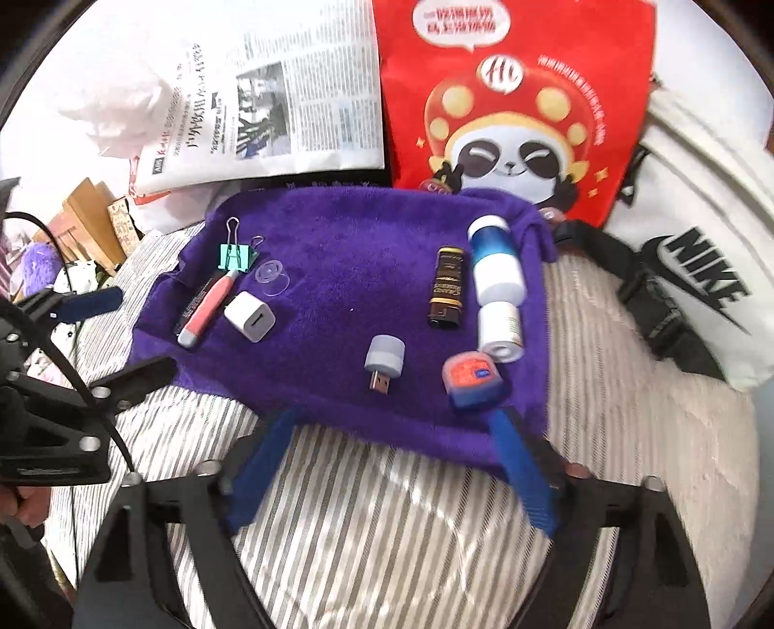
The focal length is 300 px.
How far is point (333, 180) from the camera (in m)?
0.288
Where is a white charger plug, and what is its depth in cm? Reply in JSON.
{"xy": [249, 317], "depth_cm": 20.1}
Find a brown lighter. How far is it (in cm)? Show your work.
Pixel: (447, 293)
Edge pixels: (432, 286), (464, 289)
Size in the image = sqrt((464 - 432)^2 + (289 - 286)^2) = 32 px
Physical size: about 2.4 cm
Depth = focal length * physical size / size in the image = 300 * 2.4 / 32 = 22.5 cm
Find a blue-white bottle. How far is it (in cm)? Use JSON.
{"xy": [497, 264], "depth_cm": 19.7}
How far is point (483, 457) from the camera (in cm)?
13.3
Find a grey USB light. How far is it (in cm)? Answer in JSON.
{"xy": [384, 361], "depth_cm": 18.0}
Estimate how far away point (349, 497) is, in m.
0.158
